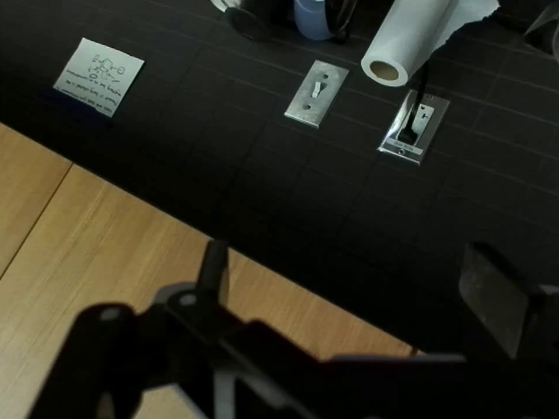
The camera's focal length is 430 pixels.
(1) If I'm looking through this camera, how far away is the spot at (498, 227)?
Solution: 58.9 centimetres
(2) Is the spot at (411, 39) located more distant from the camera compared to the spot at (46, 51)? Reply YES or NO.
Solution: NO
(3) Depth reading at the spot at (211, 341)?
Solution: 9.3 centimetres
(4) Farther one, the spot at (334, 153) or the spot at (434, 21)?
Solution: the spot at (334, 153)
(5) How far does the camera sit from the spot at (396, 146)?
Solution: 64.4 centimetres
